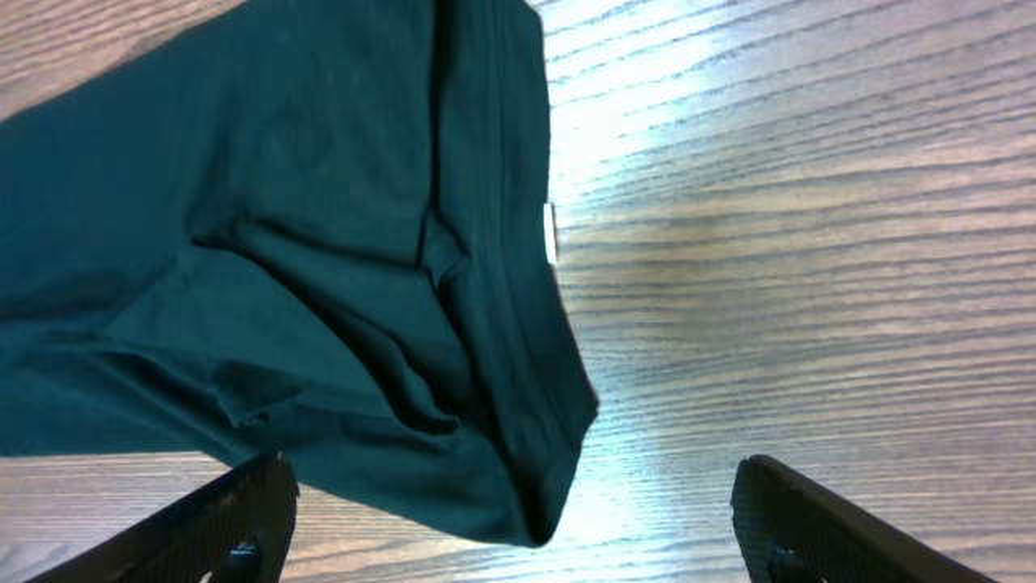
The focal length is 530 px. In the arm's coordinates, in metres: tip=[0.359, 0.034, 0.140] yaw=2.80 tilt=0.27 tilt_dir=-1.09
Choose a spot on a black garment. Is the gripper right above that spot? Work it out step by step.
Black garment: at (279, 292)
Going straight down, the gripper lands at: (580, 288)
Error right in the picture ≈ -0.144 m
Error up in the picture ≈ -0.007 m
Picture right, in the arm's axes = (cos(yaw), sin(yaw)) = (cos(2.80), sin(2.80)) = (-0.942, 0.335)
Picture up, in the arm's axes = (-sin(yaw), cos(yaw)) = (-0.335, -0.942)
Move = error right × picture right + error up × picture up = -0.144 × (-0.942, 0.335) + (-0.007) × (-0.335, -0.942) = (0.138, -0.042) m
New position = tip + move = (0.359, 0.034) + (0.138, -0.042) = (0.497, -0.008) m
Length of the move = √(0.138² + (-0.042)²) = 0.144 m
Lined up (within 0.02 m)? 0.144 ≥ 0.02, so no
